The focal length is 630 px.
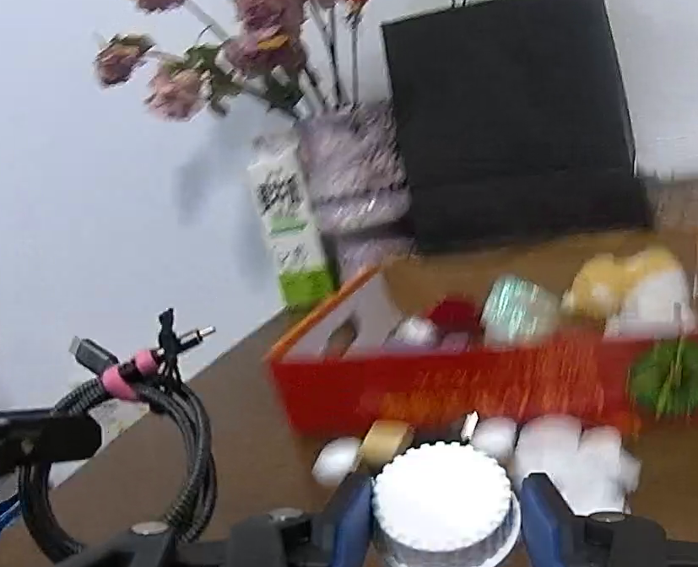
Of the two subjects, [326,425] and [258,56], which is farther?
[258,56]

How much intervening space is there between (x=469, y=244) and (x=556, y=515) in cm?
61.7

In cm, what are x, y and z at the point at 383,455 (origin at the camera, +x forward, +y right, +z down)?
(41.1, 2.2, 11.5)

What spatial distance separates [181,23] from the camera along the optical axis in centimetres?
91.9

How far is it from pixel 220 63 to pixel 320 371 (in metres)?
0.483

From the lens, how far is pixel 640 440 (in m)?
0.352

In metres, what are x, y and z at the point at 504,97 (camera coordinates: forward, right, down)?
(0.629, 0.158, -0.199)

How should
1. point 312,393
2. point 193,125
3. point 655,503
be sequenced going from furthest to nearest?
point 193,125
point 312,393
point 655,503

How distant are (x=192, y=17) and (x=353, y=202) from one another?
44.2 cm

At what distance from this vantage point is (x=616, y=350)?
0.352 m

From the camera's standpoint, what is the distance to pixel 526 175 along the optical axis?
0.646m

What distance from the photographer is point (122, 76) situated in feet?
2.500

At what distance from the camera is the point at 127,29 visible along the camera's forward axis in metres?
0.976

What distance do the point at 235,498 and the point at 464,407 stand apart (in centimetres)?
17.6

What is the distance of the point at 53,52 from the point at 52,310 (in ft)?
1.881

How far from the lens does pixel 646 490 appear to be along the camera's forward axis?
307mm

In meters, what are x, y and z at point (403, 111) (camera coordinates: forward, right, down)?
(0.690, 0.057, -0.194)

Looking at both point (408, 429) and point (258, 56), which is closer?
point (408, 429)

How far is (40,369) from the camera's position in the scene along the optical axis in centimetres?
145.3

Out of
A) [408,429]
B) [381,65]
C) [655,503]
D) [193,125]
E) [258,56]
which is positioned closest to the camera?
[655,503]

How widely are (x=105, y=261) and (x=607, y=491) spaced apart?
109.9 cm

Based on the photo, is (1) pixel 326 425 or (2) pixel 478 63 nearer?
(1) pixel 326 425

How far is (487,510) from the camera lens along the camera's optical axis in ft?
0.400
